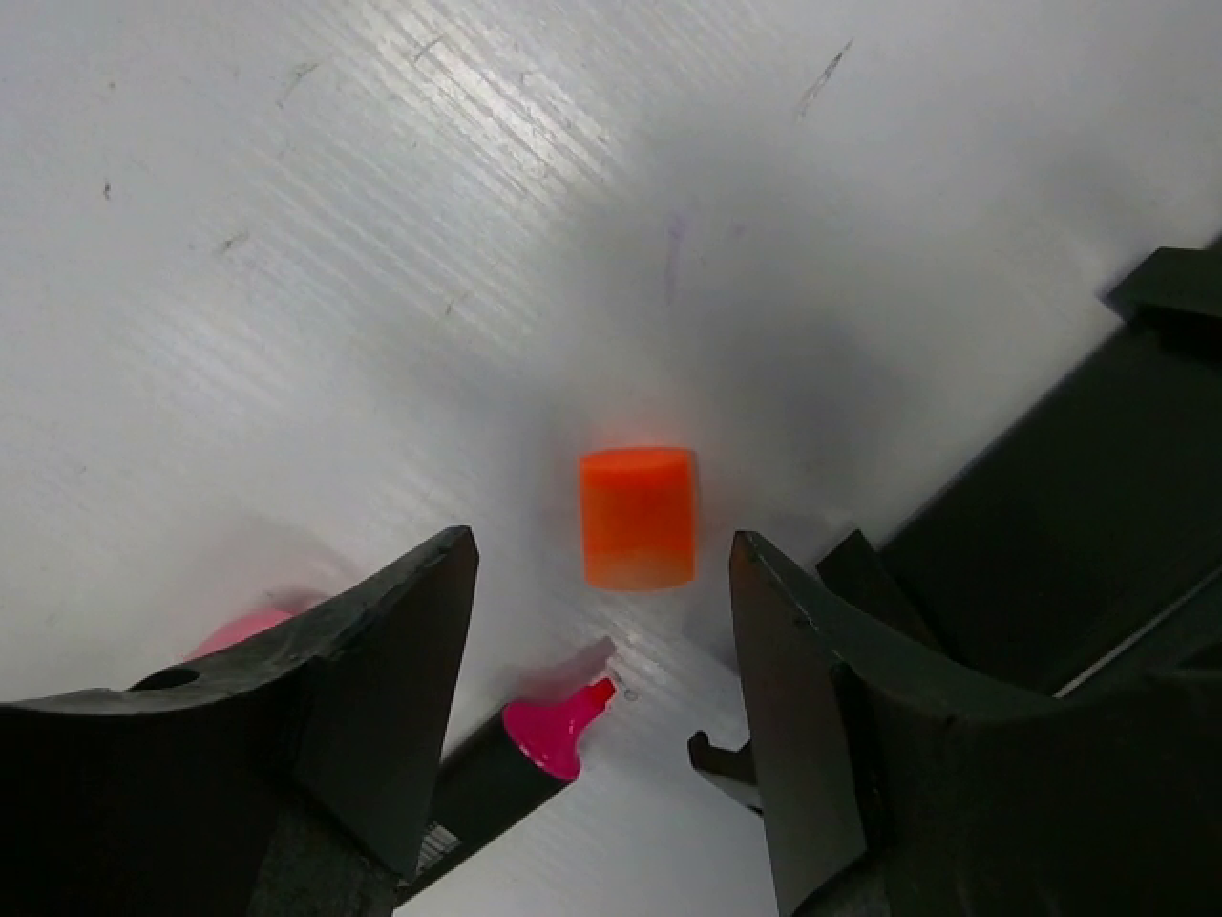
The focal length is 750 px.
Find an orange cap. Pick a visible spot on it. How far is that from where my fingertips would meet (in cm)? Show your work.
Where the fingertips would meet: at (598, 549), depth ≈ 14.9 cm
Orange cap: at (638, 491), depth ≈ 17.1 cm
Forward = object depth - fingertip depth = 17.1 - 14.9 = 2.2 cm
Right of the fingertips ≈ 0.8 cm
Down from the fingertips ≈ -1.0 cm
Straight-line distance = √(forward² + right² + down²) = √(2.2² + 0.8² + (-1.0)²) = 2.5 cm
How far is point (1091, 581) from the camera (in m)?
0.132
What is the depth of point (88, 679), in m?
0.198
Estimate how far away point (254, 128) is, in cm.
15.7
